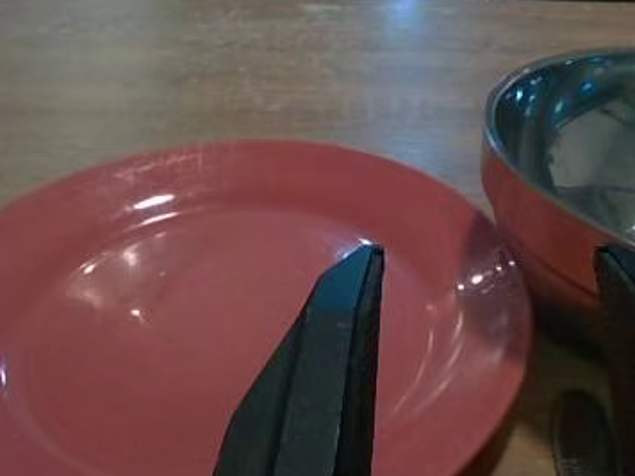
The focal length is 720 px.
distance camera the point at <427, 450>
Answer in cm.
20.3cm
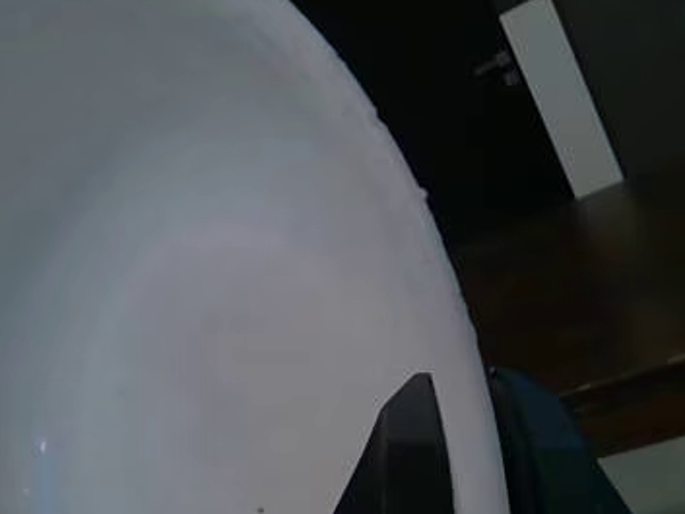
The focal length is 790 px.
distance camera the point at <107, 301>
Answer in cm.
14.4cm
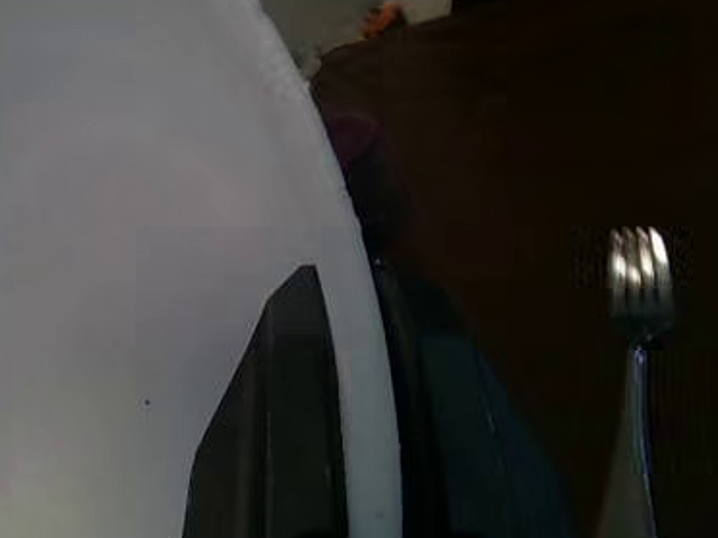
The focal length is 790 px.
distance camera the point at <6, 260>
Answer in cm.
13.1cm
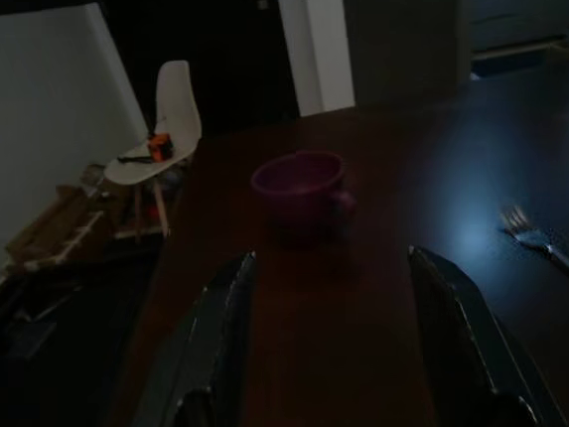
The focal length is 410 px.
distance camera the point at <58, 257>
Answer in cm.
146.5cm
